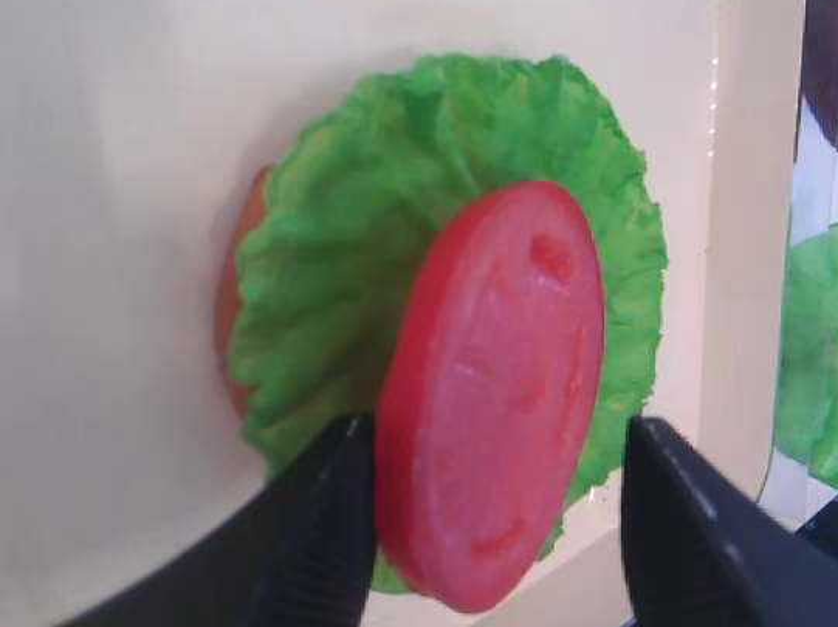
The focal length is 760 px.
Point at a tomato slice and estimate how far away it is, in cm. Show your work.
Location: (493, 389)
Opposite edges: (431, 596), (549, 184)
Size in pixels = sqrt((549 - 431)^2 + (596 - 184)^2) = 429 px
Physical size: about 7.0 cm
Distance = focal length * physical size / size in pixels = 760 * 7.0 / 429 = 12.4 cm
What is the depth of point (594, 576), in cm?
23.7
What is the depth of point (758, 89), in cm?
23.2
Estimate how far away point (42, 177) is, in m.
0.121
